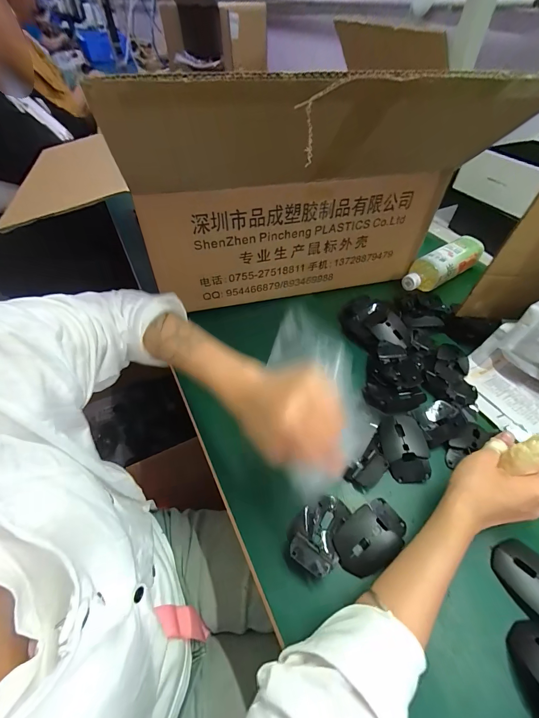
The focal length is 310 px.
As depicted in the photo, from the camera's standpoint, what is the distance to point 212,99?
0.262 metres

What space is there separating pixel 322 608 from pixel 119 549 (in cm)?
20.5

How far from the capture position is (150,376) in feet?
3.295

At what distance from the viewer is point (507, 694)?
26.8 centimetres

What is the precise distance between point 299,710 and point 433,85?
0.537 metres

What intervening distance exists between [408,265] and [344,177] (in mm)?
256

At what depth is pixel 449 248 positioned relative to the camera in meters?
0.627

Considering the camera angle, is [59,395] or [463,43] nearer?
[59,395]

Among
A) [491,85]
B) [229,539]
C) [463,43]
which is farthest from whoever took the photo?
[463,43]

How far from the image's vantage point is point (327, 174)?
43.4 cm

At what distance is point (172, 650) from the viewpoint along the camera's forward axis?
33.0cm

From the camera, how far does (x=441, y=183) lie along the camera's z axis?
1.658ft

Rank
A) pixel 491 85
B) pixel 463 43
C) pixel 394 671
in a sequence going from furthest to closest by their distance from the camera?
pixel 463 43, pixel 491 85, pixel 394 671

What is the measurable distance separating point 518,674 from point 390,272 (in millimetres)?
575

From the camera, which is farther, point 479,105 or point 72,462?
point 479,105

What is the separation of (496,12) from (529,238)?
2.184ft

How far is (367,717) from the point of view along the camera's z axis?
21.9 centimetres

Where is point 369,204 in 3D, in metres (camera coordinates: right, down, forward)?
(0.162, -0.251, 0.497)

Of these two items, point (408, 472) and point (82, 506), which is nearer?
point (82, 506)

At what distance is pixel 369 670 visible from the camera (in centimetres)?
22.4

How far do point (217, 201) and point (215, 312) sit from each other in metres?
0.201

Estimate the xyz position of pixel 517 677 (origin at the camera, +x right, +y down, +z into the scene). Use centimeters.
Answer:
(22.0, 28.2, 27.2)

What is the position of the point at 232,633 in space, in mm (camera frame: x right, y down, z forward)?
(-50, 376, 421)
